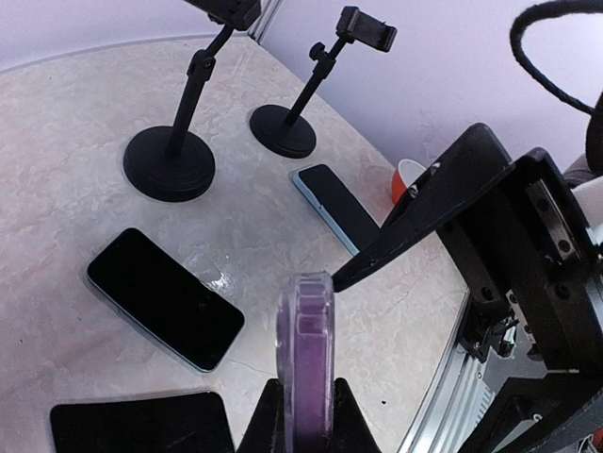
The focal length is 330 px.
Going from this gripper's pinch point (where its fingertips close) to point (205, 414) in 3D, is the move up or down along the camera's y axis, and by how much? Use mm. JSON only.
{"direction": "down", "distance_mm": 103}

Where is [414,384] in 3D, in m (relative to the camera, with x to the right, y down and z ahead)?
(0.136, 0.192, 0.360)

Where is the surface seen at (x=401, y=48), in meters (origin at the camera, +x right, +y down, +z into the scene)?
(0.202, -0.362, 0.592)

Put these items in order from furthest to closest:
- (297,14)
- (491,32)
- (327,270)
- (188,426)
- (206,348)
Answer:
(297,14) > (491,32) > (327,270) > (206,348) > (188,426)

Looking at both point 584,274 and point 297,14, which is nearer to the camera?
point 584,274

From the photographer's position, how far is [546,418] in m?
0.09

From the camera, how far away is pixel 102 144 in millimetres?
338

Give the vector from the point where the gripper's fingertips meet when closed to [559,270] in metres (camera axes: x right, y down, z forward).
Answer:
(0.101, -0.033, 0.010)

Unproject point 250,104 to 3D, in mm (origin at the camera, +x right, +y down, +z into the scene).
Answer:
(-87, -203, 524)

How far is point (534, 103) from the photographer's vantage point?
48.6 centimetres

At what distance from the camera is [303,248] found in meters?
0.40

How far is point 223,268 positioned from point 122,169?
6.40 inches

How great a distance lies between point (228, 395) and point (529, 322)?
0.24 m

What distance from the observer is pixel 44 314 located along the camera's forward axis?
21.6 cm

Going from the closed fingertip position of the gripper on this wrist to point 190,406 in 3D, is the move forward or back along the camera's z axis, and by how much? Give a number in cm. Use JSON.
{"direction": "forward", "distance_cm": 13.9}

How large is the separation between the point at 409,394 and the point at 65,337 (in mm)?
366

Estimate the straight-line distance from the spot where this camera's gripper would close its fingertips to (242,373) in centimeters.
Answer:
21.0

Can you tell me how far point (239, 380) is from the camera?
274 mm

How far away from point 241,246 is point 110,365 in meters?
0.19

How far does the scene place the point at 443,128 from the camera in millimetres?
621

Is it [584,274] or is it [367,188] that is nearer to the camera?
[584,274]

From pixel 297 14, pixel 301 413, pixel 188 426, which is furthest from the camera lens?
pixel 297 14

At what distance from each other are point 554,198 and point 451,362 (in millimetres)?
383

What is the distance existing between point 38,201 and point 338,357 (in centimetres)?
35.5

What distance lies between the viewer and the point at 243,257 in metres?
0.35

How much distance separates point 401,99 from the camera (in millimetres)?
644

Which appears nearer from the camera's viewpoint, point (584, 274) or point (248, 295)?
point (584, 274)
